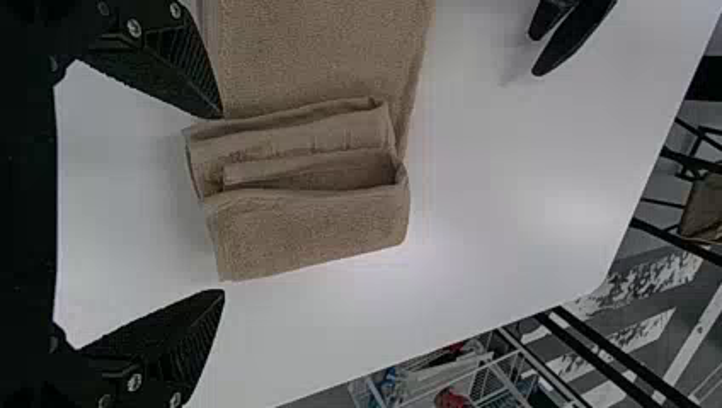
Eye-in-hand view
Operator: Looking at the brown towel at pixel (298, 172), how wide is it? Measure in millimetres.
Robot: 157
